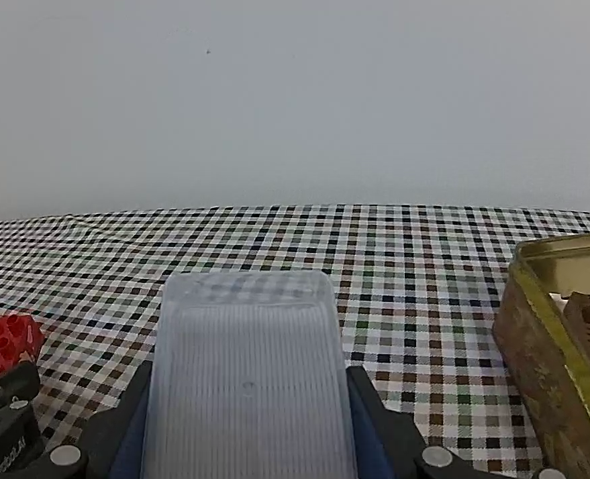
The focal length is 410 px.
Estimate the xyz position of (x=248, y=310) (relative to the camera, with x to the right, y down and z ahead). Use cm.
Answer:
(-1.5, 2.3, 13.5)

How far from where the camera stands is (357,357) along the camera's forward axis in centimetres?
22.7

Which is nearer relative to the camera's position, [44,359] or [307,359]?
[307,359]

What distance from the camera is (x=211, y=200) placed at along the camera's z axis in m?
0.403

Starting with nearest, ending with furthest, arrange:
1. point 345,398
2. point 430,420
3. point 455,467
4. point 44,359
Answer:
point 455,467, point 345,398, point 430,420, point 44,359

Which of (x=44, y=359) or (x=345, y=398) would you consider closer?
(x=345, y=398)

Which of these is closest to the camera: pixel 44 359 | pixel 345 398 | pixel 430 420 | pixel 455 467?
pixel 455 467

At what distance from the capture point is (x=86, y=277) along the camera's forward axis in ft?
1.027

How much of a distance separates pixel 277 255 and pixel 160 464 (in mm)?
231

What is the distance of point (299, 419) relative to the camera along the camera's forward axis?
0.358 feet

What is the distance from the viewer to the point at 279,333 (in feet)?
0.426

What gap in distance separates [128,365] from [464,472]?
0.214 m

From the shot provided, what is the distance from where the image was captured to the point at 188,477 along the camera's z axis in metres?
0.092

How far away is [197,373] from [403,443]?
0.206ft

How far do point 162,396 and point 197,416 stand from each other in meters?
0.012

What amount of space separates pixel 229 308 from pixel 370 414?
0.194 feet

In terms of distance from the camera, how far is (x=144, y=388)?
10.5cm

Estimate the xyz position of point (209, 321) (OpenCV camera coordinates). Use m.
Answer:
(-0.027, 0.026, 0.130)

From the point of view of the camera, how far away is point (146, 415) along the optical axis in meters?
0.103

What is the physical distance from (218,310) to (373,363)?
123mm

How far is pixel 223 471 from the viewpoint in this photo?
0.095 m

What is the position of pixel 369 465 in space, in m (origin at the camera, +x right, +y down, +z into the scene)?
(0.020, 0.055, 0.090)
